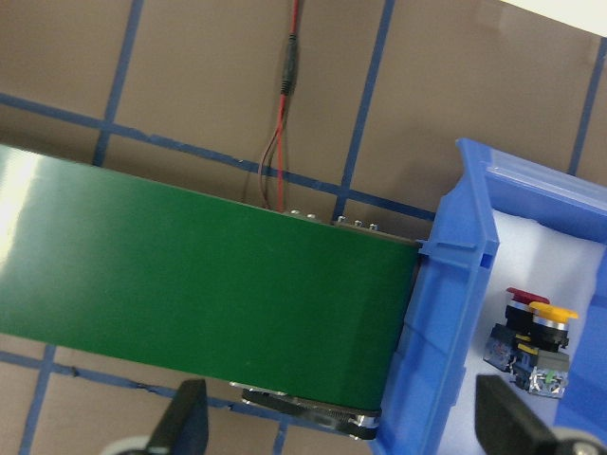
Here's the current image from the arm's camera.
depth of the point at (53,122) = 40.8 cm
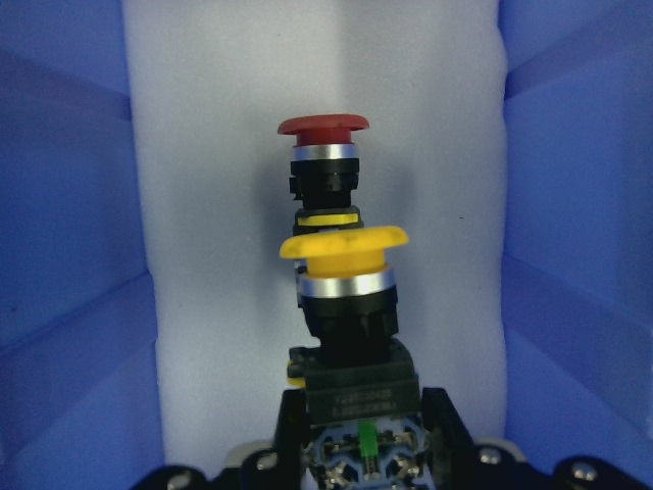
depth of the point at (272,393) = 24.7 cm
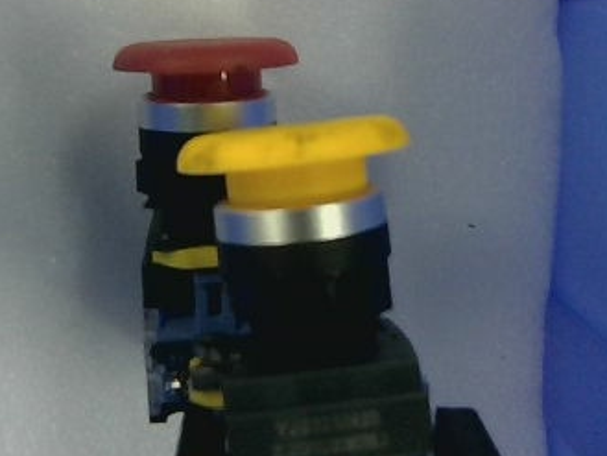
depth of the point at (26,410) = 22.3 cm
